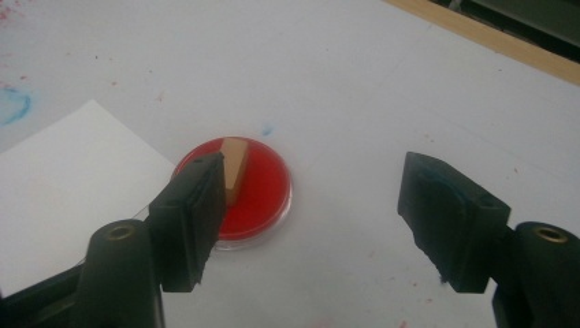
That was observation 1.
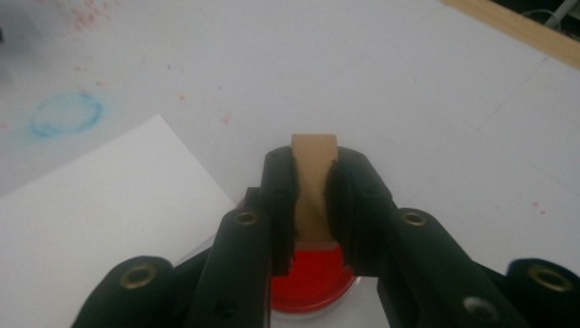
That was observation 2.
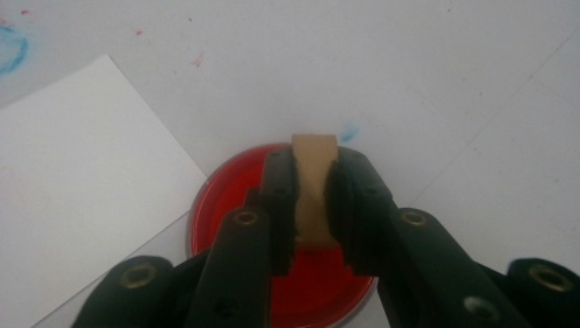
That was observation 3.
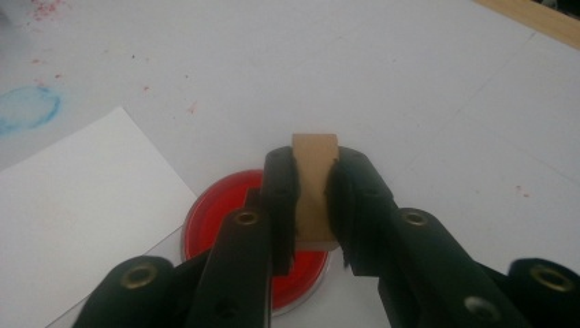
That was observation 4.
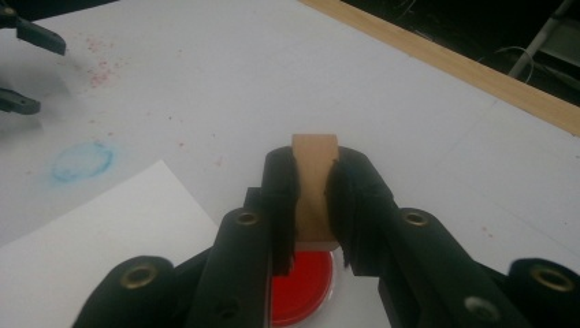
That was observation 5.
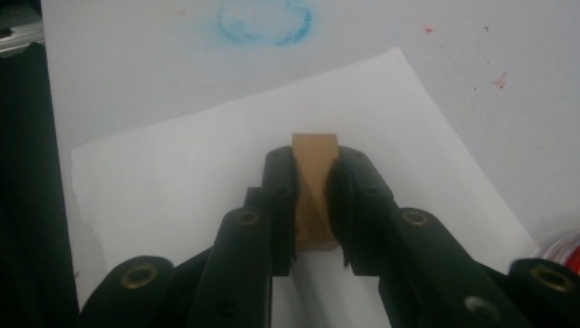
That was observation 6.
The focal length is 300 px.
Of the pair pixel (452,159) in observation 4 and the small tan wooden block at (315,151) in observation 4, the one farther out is pixel (452,159) in observation 4.
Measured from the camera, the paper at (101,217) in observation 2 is 7.1 inches away.
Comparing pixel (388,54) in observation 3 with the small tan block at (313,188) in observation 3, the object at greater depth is pixel (388,54) in observation 3.
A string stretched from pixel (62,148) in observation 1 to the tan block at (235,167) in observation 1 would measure 5.3 inches.
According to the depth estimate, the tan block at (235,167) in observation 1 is 7.1 inches from the camera.
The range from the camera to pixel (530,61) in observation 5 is 52.2 inches.
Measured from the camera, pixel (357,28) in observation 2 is 12.1 inches away.
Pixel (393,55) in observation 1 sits 12.4 inches from the camera.
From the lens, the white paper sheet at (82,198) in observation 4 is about 7.0 inches away.
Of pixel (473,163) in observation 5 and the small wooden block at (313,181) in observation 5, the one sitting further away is pixel (473,163) in observation 5.
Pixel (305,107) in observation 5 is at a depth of 12.7 inches.
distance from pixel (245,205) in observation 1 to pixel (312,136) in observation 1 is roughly 3.5 inches
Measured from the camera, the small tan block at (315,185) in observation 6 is 3.7 inches away.
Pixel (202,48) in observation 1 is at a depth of 11.4 inches.
